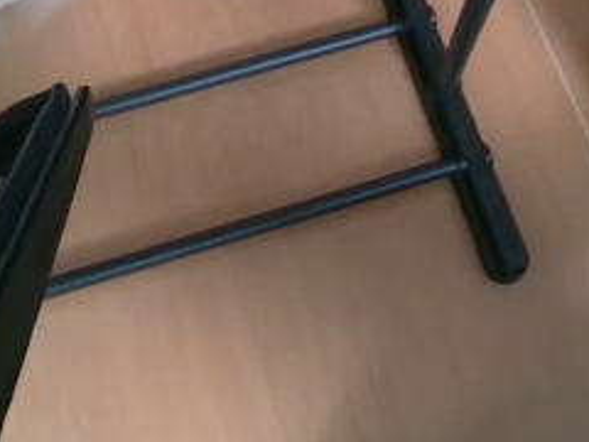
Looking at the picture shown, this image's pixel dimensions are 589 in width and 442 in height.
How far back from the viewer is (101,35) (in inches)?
36.03

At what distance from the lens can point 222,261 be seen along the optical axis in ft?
2.744

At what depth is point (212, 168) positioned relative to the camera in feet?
2.838

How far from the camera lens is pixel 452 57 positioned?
772mm

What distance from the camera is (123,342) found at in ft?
2.670

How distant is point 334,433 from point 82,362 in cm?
25.6

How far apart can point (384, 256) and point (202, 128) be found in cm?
24.1

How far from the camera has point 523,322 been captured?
31.78 inches

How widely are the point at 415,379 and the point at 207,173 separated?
11.91 inches

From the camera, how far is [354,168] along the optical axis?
0.860m

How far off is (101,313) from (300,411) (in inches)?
8.73

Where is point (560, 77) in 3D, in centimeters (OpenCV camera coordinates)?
(30.2, -16.2, 88.5)

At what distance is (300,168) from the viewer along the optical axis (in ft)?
2.827

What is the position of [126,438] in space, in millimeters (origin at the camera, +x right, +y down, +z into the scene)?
(-158, 205, 786)

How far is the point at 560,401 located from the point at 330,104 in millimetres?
386

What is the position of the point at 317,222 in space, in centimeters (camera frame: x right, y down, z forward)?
(2.6, 0.1, 84.5)

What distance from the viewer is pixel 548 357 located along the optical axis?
79.7 centimetres

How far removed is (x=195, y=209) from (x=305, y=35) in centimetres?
24.0
